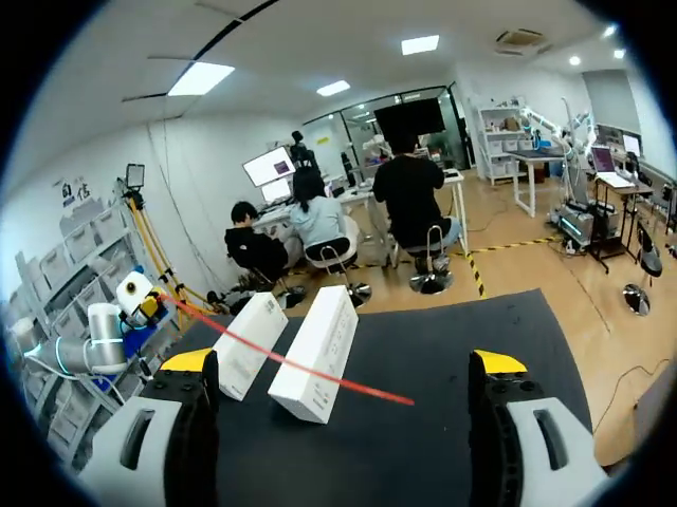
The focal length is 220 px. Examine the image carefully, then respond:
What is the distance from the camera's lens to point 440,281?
1.664 m

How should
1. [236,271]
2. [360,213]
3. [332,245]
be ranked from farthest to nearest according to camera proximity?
1. [360,213]
2. [236,271]
3. [332,245]

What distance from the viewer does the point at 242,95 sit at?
8.160ft

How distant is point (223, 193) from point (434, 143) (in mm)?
4928

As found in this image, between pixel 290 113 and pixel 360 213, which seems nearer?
pixel 360 213

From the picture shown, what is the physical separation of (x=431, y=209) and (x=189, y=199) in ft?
8.870

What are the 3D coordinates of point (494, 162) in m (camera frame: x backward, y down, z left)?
(-3.216, -1.812, -2.837)

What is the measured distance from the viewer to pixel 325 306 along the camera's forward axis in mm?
443

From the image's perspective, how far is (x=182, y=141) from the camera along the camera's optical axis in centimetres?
210.0

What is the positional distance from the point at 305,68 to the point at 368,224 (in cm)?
267.8

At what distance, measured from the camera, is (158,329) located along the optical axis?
4.242 ft

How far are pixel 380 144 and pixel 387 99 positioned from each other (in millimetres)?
3175

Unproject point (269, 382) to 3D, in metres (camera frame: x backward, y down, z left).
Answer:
(-0.427, 0.282, 0.169)

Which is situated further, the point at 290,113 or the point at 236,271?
the point at 290,113

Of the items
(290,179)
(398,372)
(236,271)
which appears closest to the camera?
(398,372)

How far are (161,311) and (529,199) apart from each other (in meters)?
4.683

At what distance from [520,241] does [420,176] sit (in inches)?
55.74

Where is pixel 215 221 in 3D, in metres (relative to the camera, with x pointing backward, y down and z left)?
(-2.638, -0.500, 1.742)

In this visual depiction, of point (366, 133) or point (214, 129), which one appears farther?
point (366, 133)

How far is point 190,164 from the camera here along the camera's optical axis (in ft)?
7.427

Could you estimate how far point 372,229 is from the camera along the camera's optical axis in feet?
6.793

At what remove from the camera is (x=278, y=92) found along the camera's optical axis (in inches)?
117.52

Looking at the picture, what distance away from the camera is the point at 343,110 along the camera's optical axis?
16.129ft
